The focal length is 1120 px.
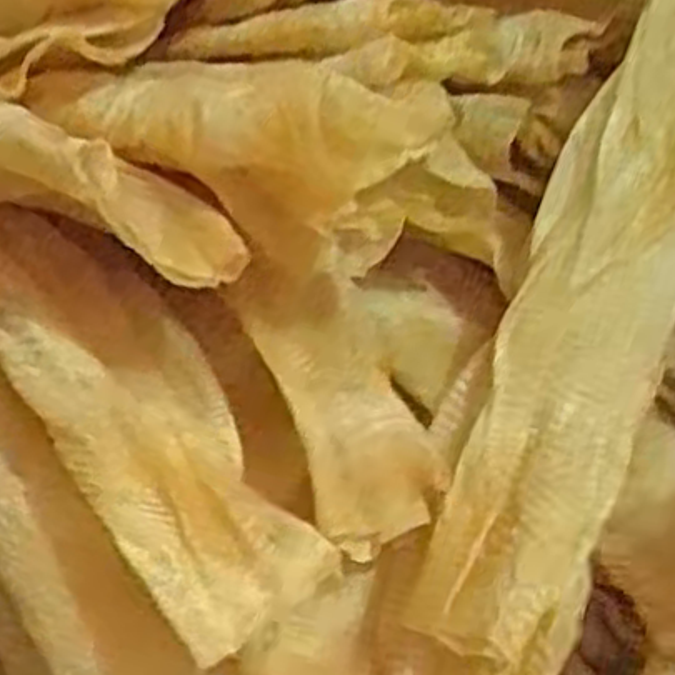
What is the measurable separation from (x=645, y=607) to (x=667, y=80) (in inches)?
8.25

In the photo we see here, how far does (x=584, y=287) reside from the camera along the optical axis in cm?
41.9

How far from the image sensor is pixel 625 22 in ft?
1.58

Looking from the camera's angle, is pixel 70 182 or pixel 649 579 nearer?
pixel 70 182

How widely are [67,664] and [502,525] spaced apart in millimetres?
161

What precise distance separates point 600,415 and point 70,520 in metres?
0.20

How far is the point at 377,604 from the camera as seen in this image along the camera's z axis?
1.327 ft

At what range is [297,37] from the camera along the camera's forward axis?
0.45m

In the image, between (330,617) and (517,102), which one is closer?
(330,617)

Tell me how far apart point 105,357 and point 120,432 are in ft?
0.12

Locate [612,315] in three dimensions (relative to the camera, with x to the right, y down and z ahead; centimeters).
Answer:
(10.3, -0.8, 41.6)

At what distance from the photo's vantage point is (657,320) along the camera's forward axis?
416mm

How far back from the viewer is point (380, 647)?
0.41 meters

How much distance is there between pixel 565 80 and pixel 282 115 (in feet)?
0.58

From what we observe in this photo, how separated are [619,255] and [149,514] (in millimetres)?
197

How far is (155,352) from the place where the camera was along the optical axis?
0.42 meters

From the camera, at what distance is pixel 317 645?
0.41 metres

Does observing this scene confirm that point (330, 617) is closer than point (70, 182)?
No

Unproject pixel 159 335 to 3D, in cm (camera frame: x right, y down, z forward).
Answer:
(-6.8, -0.1, 43.3)

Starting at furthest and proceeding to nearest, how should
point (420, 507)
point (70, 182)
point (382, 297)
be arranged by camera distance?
point (382, 297) > point (420, 507) > point (70, 182)

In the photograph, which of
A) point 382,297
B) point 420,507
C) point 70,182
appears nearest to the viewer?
point 70,182

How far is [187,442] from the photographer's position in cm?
40.0

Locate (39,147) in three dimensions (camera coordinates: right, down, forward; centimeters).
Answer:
(-9.3, -6.0, 35.9)
